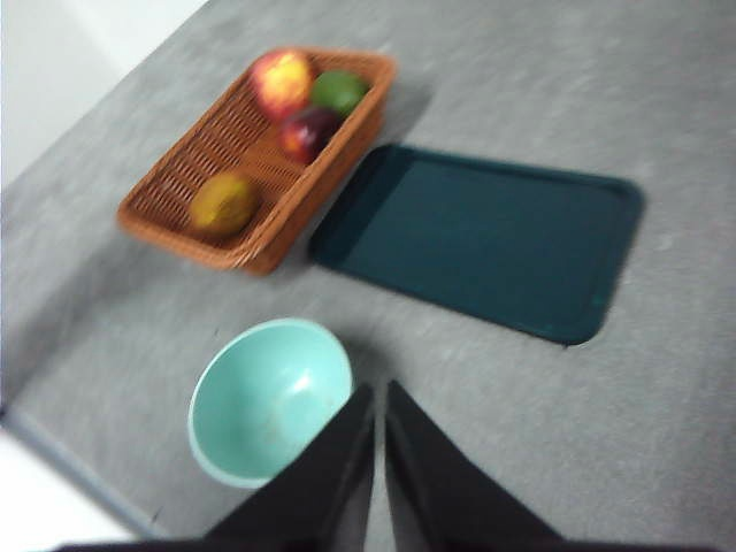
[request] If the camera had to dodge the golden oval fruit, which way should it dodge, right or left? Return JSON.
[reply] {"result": "right"}
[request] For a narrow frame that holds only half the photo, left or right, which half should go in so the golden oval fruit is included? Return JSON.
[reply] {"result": "left"}
